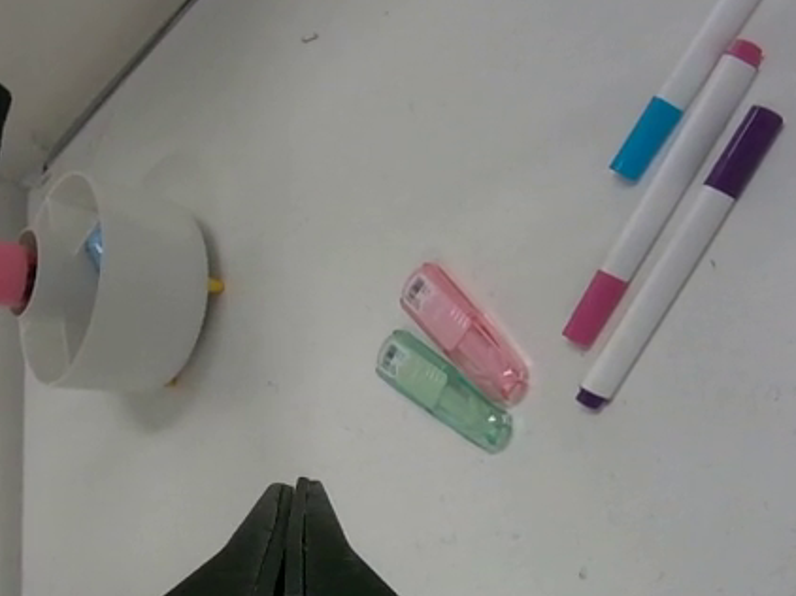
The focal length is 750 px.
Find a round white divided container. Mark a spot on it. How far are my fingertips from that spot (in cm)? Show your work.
Where the fingertips would meet: at (298, 498), depth ≈ 14.9 cm
Round white divided container: at (114, 329), depth ≈ 47.1 cm
Ahead = object depth − fingertip depth = 47.1 − 14.9 = 32.2 cm
Right of the fingertips ≈ -12.7 cm
Down from the fingertips ≈ -6.5 cm
Straight-line distance = √(ahead² + right² + down²) = √(32.2² + (-12.7)² + (-6.5)²) = 35.2 cm
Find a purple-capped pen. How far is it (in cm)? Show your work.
Location: (729, 178)
Edges: (589, 408), (769, 110)
Span in pixels = √((769 − 589)² + (408 − 110)²) = 348 px
Actual span ≈ 12.2 cm
Distance from the camera = focal length × actual span / span in pixels = 750 × 12.2 / 348 = 26.3 cm
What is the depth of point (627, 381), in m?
0.294
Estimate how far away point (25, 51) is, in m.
0.682
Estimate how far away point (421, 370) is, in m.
0.363
